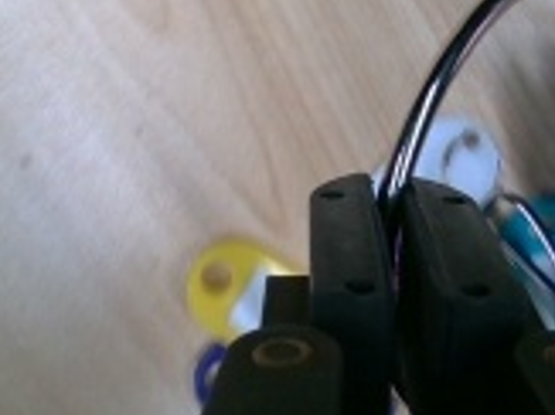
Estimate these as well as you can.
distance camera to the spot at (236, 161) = 16.1 cm
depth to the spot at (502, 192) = 16.4 cm
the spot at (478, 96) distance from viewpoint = 15.8 cm
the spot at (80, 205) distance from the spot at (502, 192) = 9.3 cm
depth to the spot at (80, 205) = 16.3 cm
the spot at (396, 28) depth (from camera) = 15.4 cm
